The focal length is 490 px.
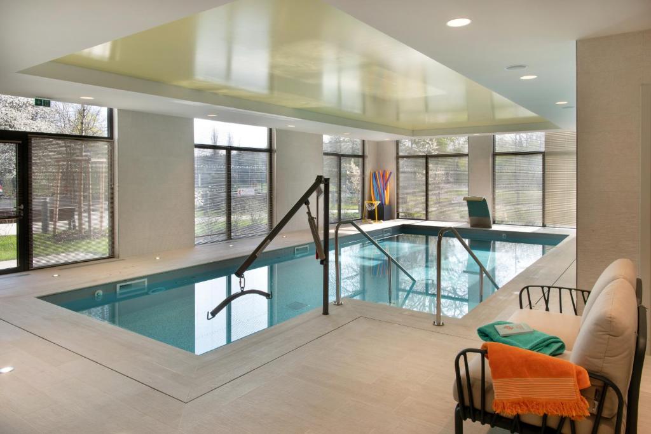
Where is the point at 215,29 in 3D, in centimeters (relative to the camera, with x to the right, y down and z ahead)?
(-96, -163, 427)

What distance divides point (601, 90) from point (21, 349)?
4.86 metres

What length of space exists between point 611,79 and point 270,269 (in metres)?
5.78

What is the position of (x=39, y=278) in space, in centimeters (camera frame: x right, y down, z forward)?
(-378, 81, 647)

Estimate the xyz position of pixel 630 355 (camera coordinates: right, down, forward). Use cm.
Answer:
(120, 54, 192)

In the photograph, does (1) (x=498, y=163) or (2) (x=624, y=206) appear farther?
(1) (x=498, y=163)

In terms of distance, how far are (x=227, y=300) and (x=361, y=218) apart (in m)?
10.4

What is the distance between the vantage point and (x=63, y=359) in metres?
3.59

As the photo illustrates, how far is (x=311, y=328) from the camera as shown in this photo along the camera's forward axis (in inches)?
164

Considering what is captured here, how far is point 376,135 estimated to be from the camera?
39.6ft

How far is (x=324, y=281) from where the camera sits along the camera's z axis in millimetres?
4547

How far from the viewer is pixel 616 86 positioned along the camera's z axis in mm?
3648

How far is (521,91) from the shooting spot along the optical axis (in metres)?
6.21

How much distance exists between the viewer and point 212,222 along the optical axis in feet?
32.6

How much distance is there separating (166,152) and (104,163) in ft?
3.70

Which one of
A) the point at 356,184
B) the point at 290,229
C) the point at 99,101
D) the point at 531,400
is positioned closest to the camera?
the point at 531,400

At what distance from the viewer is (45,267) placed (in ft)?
23.5

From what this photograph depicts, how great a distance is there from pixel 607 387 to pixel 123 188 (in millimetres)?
7543

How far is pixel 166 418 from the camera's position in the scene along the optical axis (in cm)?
269

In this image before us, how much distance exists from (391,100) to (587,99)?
4.52 metres

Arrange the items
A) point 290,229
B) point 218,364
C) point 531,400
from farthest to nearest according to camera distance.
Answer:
point 290,229 > point 218,364 > point 531,400

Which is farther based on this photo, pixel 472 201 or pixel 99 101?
pixel 472 201

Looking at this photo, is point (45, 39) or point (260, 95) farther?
point (260, 95)
